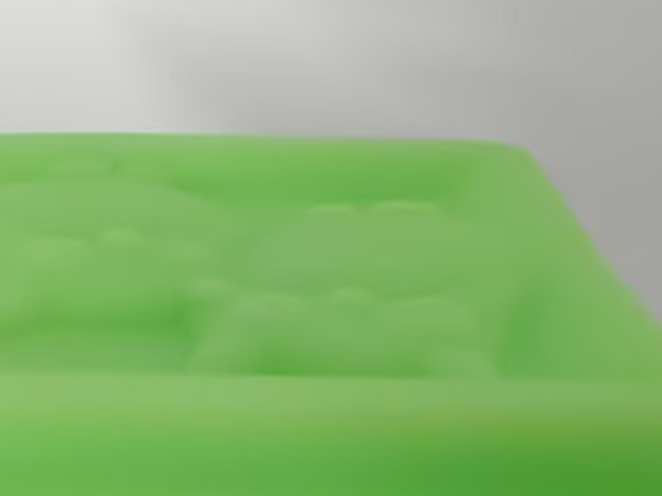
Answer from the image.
- distance from camera to point <44, 44>: 17 centimetres
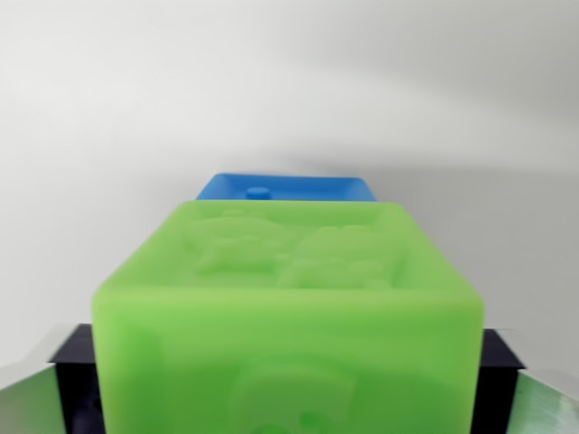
- distance from camera to point <33, 165>: 16 centimetres
